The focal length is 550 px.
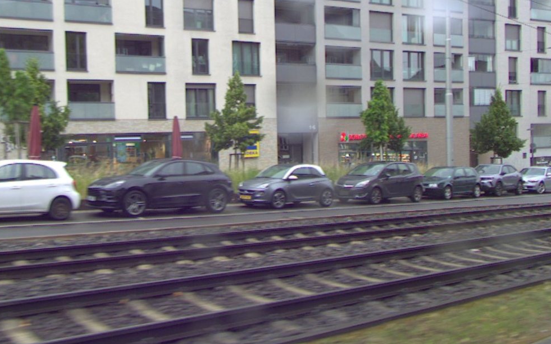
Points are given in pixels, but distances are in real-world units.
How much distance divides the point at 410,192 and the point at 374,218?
391 inches

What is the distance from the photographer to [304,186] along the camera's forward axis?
19630 mm

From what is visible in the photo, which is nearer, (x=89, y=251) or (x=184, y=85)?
(x=89, y=251)

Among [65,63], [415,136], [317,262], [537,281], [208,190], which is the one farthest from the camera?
[415,136]

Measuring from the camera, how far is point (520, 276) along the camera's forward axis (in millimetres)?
7724

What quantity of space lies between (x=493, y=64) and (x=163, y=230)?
1894 inches

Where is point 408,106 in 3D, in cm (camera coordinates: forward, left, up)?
(4744, -1071, 520)

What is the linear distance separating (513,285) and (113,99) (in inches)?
1194

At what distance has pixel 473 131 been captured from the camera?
137ft

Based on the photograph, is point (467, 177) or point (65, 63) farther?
point (65, 63)

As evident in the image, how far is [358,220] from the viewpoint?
13.7 meters

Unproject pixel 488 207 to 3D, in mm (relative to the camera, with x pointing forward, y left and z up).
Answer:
(17988, -6387, -1043)

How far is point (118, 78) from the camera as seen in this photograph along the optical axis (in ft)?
110

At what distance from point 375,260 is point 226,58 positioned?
30.8 meters

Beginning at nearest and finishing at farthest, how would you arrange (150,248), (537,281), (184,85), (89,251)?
(537,281) < (89,251) < (150,248) < (184,85)

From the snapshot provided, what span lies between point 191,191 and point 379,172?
28.7 feet

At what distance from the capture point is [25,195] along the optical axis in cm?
1311

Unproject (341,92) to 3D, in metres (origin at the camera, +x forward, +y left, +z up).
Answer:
(45.97, -5.16, 6.18)

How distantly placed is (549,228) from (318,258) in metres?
7.28

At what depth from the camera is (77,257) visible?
8.47 m

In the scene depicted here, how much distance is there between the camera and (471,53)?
54027 mm

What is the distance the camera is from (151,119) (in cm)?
3498

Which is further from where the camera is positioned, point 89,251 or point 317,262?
point 89,251
